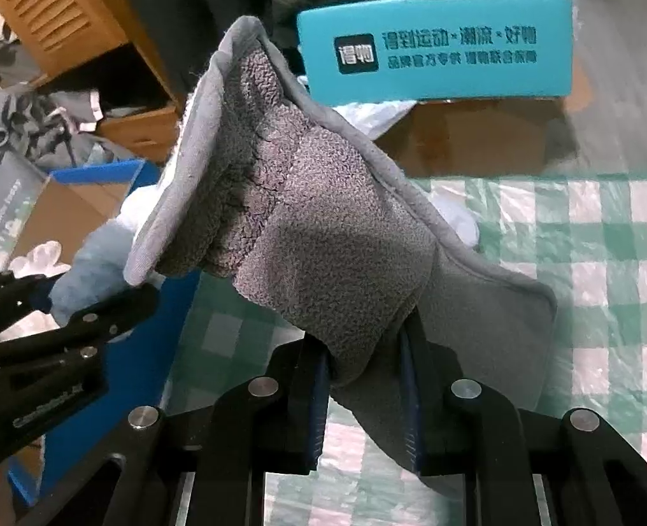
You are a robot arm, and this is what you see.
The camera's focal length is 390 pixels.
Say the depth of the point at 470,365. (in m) 0.141
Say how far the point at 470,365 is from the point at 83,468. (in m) 0.132
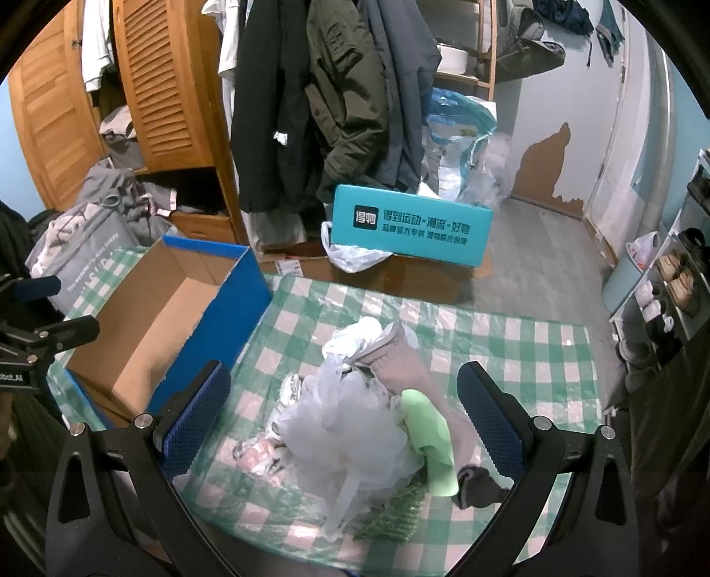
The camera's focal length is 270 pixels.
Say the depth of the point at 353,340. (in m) 0.344
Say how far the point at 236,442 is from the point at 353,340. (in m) 0.203
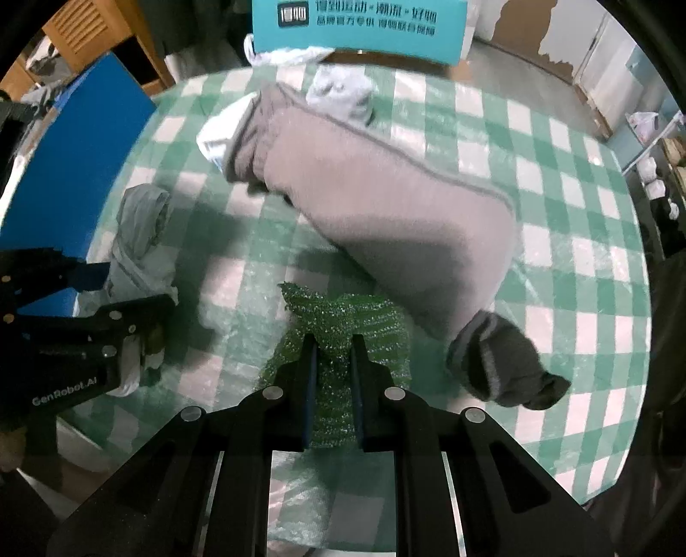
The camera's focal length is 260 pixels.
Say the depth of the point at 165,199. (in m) 0.121
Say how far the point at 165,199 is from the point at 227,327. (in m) 0.092
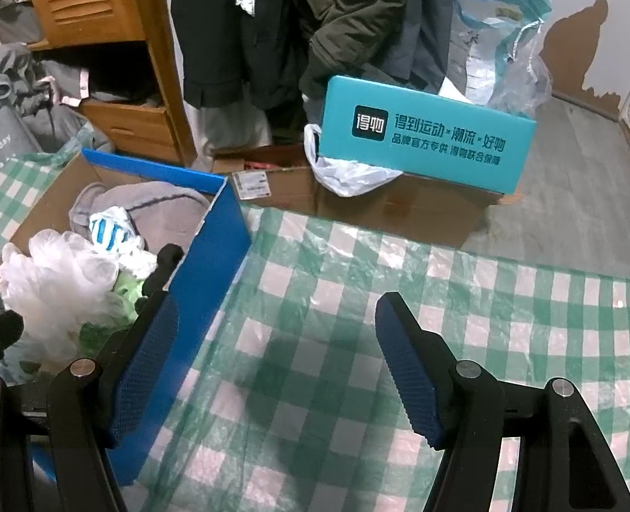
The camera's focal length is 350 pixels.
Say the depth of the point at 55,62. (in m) 0.742
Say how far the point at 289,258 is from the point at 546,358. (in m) 0.336
